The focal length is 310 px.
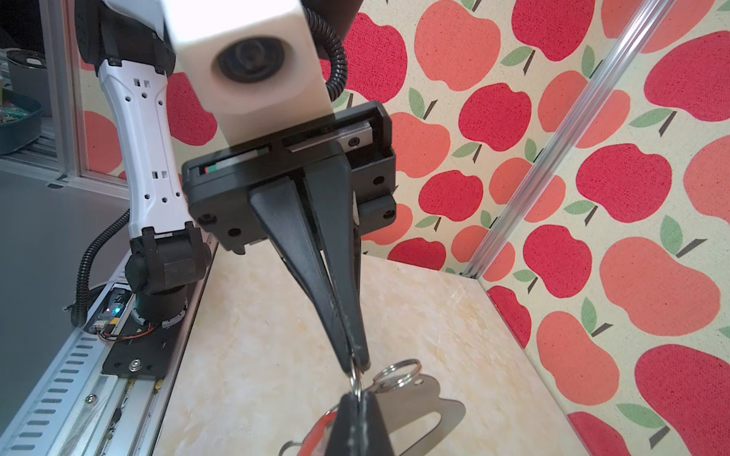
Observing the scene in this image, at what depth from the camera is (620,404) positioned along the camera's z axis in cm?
58.8

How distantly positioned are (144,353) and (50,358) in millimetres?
95

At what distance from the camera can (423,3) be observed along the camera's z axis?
596mm

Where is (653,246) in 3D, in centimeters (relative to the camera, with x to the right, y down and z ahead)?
(53.7, 3.2, 59.7)

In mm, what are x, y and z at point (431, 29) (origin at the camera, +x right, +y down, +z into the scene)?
(129, -364, 621)

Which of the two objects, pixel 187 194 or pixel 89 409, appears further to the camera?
pixel 89 409

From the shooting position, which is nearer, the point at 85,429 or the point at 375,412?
the point at 375,412

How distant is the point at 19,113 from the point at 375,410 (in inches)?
36.25

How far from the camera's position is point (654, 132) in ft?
2.085

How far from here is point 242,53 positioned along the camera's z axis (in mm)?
81

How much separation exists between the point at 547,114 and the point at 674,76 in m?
0.219

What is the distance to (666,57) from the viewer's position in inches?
25.41

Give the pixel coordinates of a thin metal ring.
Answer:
[357, 382]

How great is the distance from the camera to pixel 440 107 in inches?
27.85

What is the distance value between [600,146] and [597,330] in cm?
38.3

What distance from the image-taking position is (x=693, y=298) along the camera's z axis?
533 mm

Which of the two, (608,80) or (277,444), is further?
(608,80)

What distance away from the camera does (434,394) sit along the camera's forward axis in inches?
5.13
